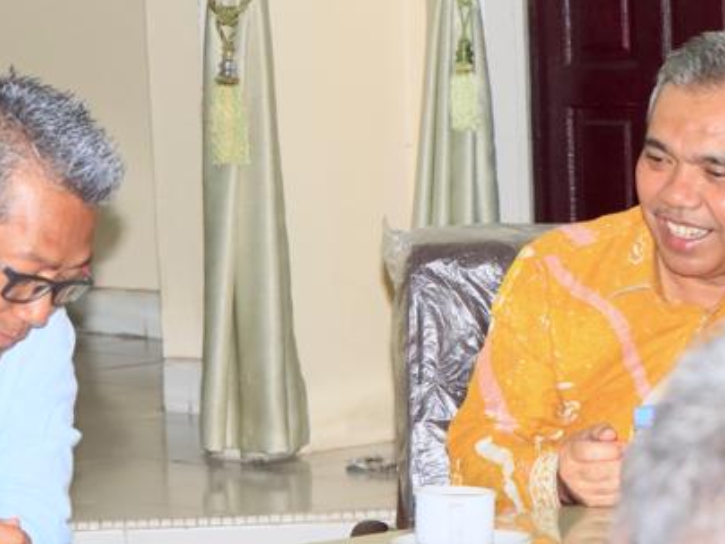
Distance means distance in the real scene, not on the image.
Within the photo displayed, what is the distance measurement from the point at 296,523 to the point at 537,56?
1.84 meters

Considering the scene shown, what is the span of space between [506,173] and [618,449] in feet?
13.3

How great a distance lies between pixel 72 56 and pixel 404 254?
17.5ft

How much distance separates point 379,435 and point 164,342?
882mm

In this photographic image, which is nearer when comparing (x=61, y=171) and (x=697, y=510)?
(x=697, y=510)

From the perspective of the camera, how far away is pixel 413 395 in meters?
3.72

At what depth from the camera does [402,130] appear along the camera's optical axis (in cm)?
702

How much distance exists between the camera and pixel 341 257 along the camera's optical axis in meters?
6.91

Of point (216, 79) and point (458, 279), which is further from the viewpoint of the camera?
point (216, 79)

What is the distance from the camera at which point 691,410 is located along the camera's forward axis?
1.18 meters

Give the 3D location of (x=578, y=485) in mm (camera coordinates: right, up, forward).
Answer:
(279, -275, 3167)

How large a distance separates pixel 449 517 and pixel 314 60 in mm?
4136

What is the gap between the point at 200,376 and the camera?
7.18 m

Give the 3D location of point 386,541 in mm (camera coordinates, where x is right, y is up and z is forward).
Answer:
(29, -322, 2936)

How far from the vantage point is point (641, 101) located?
6898 millimetres

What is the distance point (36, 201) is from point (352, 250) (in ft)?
13.2

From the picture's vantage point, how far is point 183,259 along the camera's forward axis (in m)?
7.40

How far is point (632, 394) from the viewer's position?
3.62m

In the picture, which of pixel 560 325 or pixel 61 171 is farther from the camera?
pixel 560 325

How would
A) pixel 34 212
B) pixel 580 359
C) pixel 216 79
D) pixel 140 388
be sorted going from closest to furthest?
pixel 34 212, pixel 580 359, pixel 216 79, pixel 140 388

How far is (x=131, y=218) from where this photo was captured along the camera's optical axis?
9.06 meters

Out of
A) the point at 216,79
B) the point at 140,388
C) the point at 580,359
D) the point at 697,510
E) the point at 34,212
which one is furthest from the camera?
the point at 140,388

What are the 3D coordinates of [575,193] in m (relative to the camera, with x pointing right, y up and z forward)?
(0.62, 0.23, 7.12)
